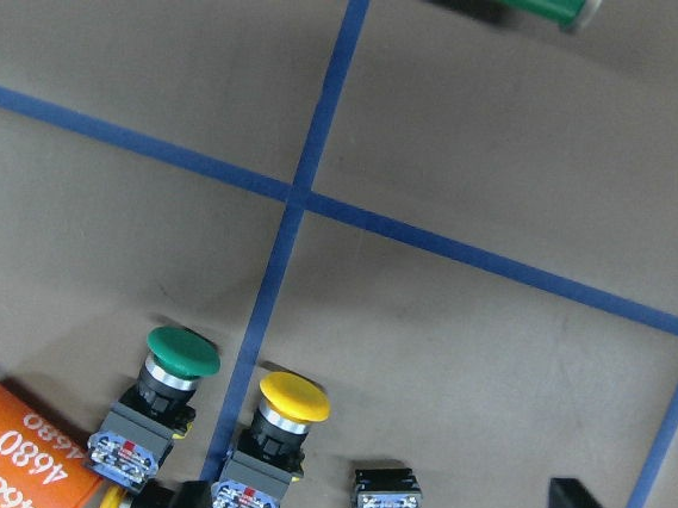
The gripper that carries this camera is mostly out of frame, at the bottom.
Question: From the wrist camera's point of view, how high or low is the yellow-capped button at <116, 494> relative to the gripper's aim, in centimeters?
Answer: down 5.8 centimetres

Question: Is the green-capped button at <185, 354> within a radius of 20 centimetres around the gripper fingertips? Yes or no?
Answer: yes

Question: Project the fingertip-to-yellow button at <291, 394> vector onto the approach axis: how long is it, in centimeters?
Answer: 11.2 centimetres

Question: Compute the distance along the gripper's forward axis from the finger tips to the orange cylinder at <20, 468>. (Unit: centimeters)
Answer: 9.7 centimetres

Question: Is the tool tip left of the yellow-capped button at <116, 494>? Yes or no?
Answer: no

Question: how far do the fingers have to go forward to get to the yellow-capped button at <116, 494>
(Unit: centimeters)
Answer: 11.1 centimetres

Question: Does the orange cylinder at <20, 468> sit on the left-hand side of the gripper in this picture? Yes or no?
Answer: yes

